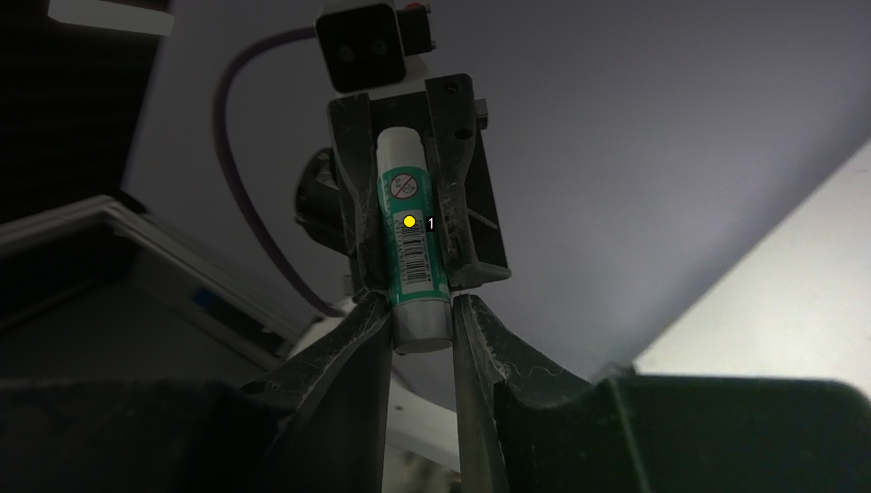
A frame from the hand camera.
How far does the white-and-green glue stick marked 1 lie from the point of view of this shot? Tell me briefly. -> It's roughly 5.6 in from the lens.
